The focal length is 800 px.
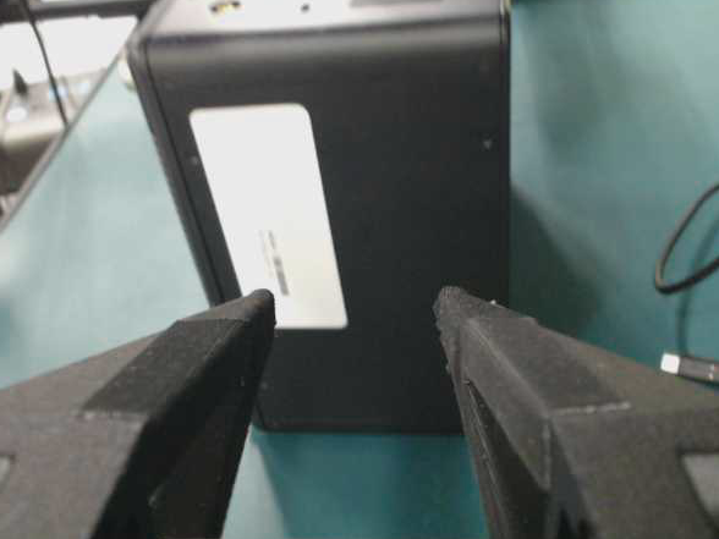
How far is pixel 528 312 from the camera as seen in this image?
42.3 cm

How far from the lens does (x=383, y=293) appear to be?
12.14 inches

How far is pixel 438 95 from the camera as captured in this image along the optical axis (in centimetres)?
25.0

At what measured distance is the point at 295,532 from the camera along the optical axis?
338mm

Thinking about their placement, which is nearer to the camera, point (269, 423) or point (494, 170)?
point (494, 170)

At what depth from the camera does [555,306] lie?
0.424m

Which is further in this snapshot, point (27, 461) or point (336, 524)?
point (336, 524)

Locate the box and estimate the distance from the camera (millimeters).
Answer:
(339,169), 272 millimeters

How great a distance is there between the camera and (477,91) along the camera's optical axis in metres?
0.248

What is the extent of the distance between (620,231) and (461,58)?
0.835 ft

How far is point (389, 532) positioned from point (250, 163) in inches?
6.55

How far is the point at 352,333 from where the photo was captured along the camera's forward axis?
32.5 cm

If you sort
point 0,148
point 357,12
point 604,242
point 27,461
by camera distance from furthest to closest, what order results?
point 0,148
point 604,242
point 357,12
point 27,461

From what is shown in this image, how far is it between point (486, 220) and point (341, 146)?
0.058 metres

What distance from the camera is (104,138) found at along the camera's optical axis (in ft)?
1.982

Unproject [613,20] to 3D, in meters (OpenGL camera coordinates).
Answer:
(0.211, 0.208, -0.668)

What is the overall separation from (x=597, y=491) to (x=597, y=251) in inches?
15.55

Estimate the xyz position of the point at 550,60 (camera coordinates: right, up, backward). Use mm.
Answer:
(150, 163, -626)
